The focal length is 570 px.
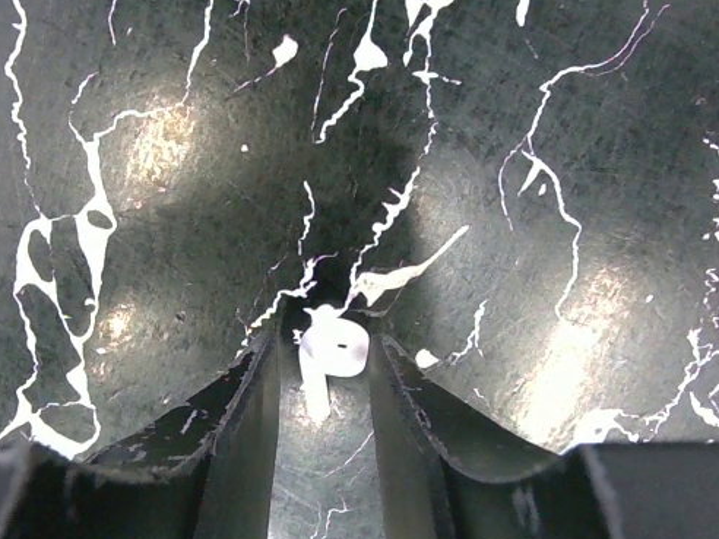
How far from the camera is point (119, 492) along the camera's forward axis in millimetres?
41

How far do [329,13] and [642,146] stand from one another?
87mm

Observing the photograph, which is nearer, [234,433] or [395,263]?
[234,433]

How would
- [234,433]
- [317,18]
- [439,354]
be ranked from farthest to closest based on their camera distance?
1. [439,354]
2. [317,18]
3. [234,433]

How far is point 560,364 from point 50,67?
15.8 cm

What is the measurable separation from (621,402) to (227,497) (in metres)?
0.132

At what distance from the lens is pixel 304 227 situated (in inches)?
6.01

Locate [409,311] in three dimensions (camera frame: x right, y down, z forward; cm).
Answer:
(1.4, 1.2, 16.0)

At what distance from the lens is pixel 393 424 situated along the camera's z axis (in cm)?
9.6

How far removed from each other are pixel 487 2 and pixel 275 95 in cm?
5.7

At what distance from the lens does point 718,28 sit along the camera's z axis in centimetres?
14.6

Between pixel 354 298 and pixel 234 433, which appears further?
pixel 354 298

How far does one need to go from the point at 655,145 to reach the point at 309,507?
0.464 feet

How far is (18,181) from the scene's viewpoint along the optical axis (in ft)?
0.479

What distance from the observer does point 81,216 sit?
0.489ft

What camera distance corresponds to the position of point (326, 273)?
156mm

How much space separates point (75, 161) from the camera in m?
0.146

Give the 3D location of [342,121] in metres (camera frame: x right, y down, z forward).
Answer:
(-0.004, -0.038, 0.147)

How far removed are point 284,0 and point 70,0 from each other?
0.173 ft

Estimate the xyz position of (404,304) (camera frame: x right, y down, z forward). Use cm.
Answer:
(1.2, 1.0, 15.9)

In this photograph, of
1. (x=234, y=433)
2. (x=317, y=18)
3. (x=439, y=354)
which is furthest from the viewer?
(x=439, y=354)

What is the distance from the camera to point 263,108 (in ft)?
0.476

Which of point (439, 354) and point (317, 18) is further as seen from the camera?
point (439, 354)
